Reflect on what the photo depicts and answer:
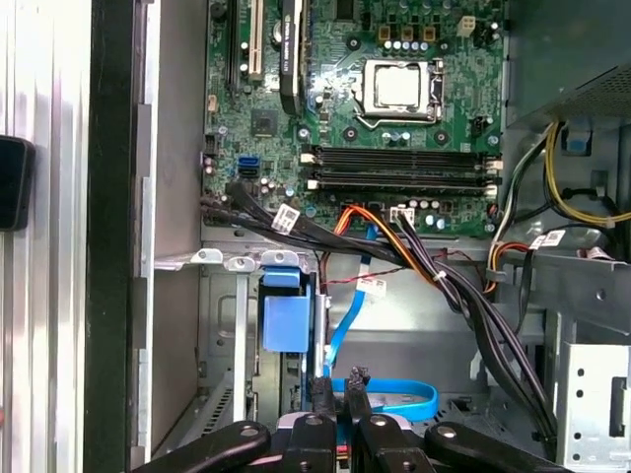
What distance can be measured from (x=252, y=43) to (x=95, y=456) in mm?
290

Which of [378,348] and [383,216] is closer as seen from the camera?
[383,216]

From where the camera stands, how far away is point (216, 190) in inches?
12.53

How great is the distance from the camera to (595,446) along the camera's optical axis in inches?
7.10

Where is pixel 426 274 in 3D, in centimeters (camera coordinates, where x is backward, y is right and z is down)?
(-27.0, 7.8, 2.2)

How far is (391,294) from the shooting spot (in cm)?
34.3

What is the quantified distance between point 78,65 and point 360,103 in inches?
9.75

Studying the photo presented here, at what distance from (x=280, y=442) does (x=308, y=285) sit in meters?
0.095

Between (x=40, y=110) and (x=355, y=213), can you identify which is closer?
(x=355, y=213)

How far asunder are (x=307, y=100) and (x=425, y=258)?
0.151m

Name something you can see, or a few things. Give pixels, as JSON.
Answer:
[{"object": "blue cable", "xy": [421, 408]}]

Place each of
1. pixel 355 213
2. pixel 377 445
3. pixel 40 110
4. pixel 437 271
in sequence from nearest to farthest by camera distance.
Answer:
pixel 377 445 < pixel 437 271 < pixel 355 213 < pixel 40 110

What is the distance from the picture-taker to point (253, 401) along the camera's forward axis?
0.189 metres

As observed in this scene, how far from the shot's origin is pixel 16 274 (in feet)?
1.121

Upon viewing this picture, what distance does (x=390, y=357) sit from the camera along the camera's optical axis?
1.125 ft

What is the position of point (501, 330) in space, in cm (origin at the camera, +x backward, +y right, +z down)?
(-24.7, 11.9, 5.6)

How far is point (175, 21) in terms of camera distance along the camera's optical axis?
252 mm

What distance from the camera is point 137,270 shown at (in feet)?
0.560
